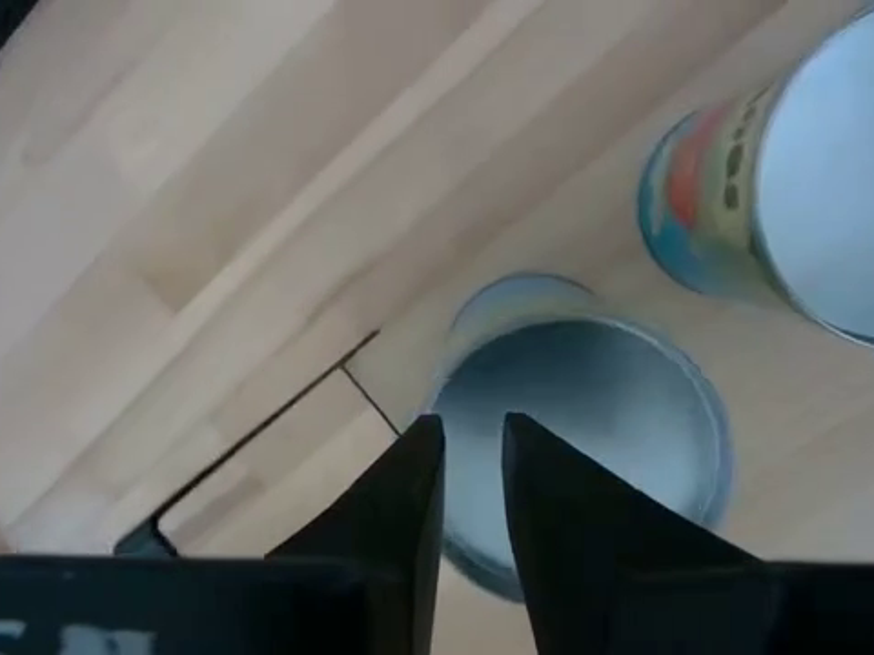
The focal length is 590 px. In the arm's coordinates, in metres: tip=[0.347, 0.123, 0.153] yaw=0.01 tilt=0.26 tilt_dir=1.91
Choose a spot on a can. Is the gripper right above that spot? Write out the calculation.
Can: pixel (813, 197)
Where the gripper would land: (469, 394)
Gap right in the image ≈ 0.072 m
Gap up in the image ≈ 0.046 m
Image right, in the arm's axes = (cos(yaw), sin(yaw)) = (cos(0.01), sin(0.01)) = (1.000, 0.010)
Image up, in the arm's axes = (-sin(yaw), cos(yaw)) = (-0.010, 1.000)
Move = gap right × image right + gap up × image up = 0.072 × (1.000, 0.010) + 0.046 × (-0.010, 1.000) = (0.072, 0.047) m
New position = tip + move = (0.347, 0.123) + (0.072, 0.047) = (0.419, 0.170) m
Distance to move = √(0.072² + 0.047²) = 0.086 m
Lined up (within 0.02 m)? 0.086 ≥ 0.02, so no
